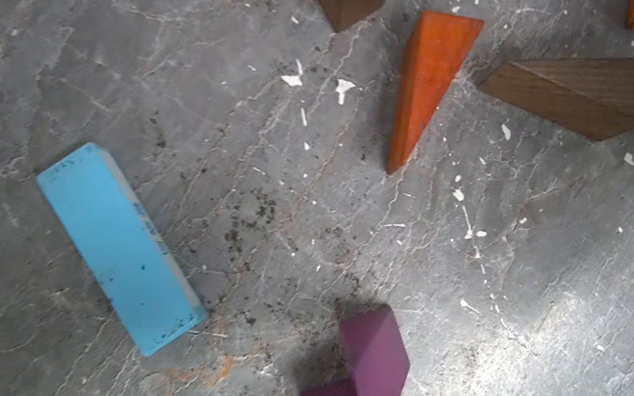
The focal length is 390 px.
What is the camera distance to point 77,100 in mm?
186

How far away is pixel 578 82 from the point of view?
15.9cm

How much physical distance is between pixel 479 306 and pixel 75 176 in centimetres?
18.9

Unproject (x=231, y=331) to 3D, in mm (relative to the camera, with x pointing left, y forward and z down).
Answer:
(40, 175, 58)

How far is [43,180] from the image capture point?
168 millimetres

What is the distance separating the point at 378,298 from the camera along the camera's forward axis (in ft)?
0.58

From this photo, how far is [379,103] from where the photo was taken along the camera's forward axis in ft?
0.61

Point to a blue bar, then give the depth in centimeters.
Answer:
(121, 247), 16.5 centimeters

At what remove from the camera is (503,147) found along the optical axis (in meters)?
0.19

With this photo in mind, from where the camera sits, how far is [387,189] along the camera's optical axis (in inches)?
7.21

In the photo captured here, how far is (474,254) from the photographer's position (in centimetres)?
18.0

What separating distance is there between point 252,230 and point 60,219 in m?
0.09

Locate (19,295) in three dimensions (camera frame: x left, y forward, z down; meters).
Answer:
(0.136, 0.176, 0.042)

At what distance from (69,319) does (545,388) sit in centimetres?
22.5

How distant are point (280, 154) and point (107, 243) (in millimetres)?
83
